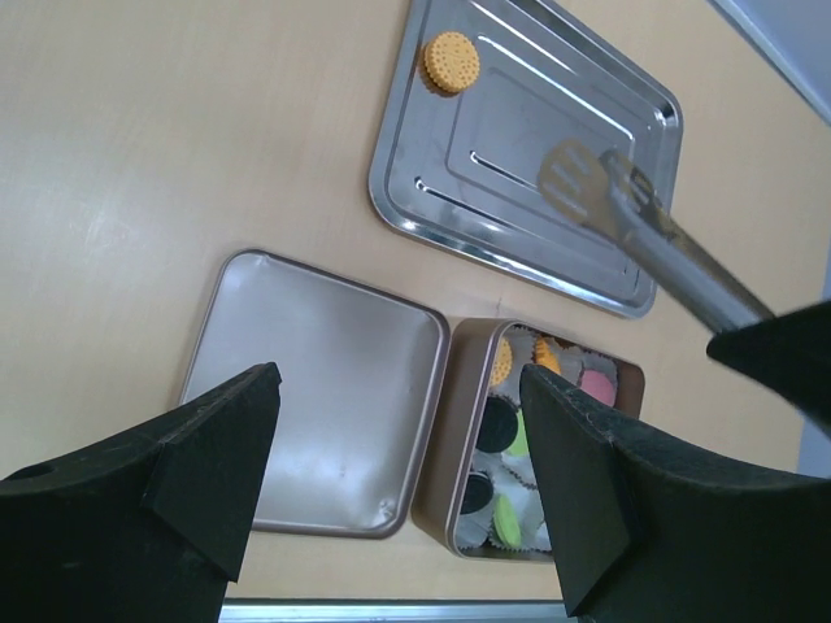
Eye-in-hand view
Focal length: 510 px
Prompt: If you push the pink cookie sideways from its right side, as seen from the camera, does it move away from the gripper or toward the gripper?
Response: toward the gripper

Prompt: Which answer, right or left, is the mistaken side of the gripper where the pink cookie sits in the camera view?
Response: left

